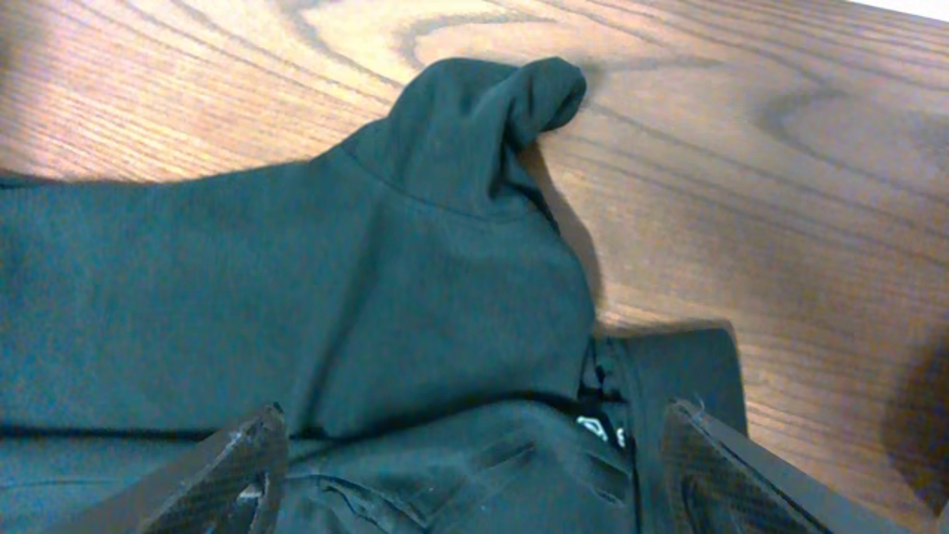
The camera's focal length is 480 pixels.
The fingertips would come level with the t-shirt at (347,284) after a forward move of 20 centimetres.
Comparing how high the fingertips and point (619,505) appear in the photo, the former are higher.
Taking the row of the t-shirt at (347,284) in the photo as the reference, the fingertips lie below it.
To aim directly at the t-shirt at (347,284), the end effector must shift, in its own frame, down.
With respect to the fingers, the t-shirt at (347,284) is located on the left.
